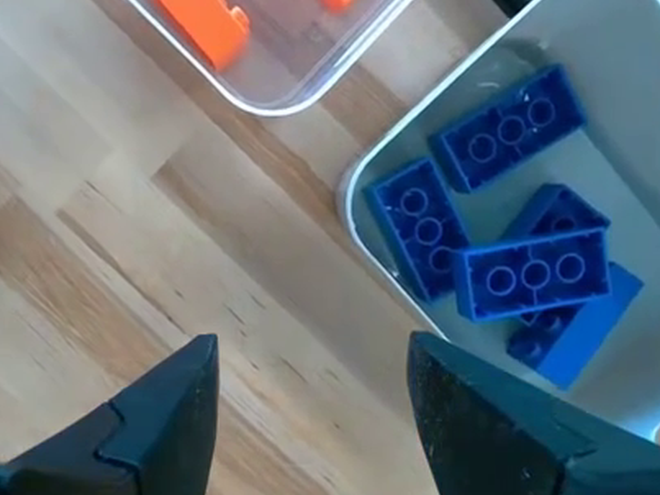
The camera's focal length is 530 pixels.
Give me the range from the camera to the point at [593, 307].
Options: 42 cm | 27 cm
27 cm
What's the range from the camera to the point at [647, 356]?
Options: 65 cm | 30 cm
30 cm
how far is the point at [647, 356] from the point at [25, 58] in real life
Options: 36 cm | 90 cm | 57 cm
36 cm
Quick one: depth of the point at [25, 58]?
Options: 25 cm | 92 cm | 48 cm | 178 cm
25 cm
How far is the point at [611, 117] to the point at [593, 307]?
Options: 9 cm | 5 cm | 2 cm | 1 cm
9 cm
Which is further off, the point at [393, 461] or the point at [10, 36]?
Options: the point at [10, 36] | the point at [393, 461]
the point at [393, 461]
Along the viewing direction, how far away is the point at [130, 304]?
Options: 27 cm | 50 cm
27 cm
